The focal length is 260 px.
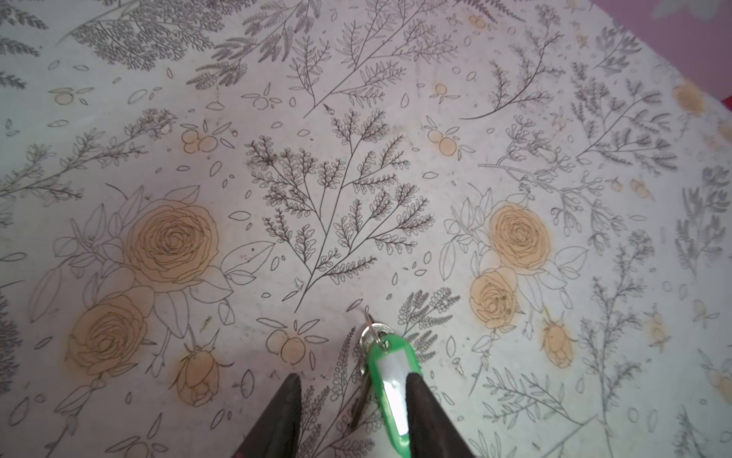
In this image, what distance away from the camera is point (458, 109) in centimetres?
17.1

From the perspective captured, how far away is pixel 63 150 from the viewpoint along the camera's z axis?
0.123 metres

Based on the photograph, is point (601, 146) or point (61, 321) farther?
point (601, 146)

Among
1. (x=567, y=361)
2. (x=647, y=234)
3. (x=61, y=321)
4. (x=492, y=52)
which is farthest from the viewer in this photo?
(x=492, y=52)

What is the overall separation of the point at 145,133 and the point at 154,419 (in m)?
0.125

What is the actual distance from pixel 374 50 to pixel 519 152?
4.58 inches

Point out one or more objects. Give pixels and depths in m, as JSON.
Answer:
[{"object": "floral table", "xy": [395, 199], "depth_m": 0.144}]

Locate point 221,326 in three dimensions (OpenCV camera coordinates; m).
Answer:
(-0.059, 0.035, 0.112)

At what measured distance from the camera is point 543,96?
0.615ft

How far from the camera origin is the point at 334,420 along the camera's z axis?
0.109m

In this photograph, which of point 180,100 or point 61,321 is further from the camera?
point 180,100

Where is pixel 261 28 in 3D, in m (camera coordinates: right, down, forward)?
(-0.060, -0.126, 0.163)

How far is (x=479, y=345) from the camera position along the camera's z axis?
0.128m

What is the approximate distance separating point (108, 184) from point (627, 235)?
0.970 feet

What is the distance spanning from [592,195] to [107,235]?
27.5 cm

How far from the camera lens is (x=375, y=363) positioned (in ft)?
0.376

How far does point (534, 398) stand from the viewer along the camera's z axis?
126 mm

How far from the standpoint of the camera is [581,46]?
0.696ft
